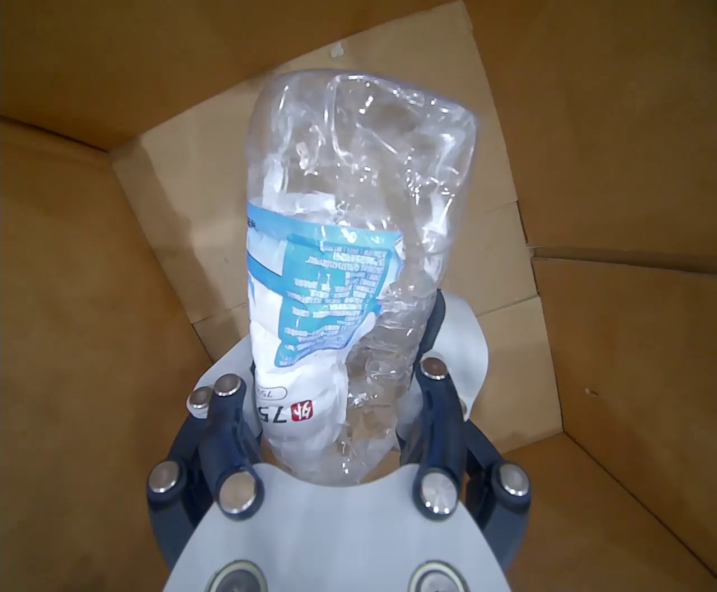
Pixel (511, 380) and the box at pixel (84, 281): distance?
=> 25.9 centimeters
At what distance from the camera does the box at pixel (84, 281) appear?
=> 12.0 centimeters
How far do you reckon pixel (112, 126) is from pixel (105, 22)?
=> 7.5 centimeters
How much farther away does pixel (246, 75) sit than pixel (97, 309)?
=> 2.2 centimeters
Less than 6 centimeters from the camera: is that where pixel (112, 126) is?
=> no
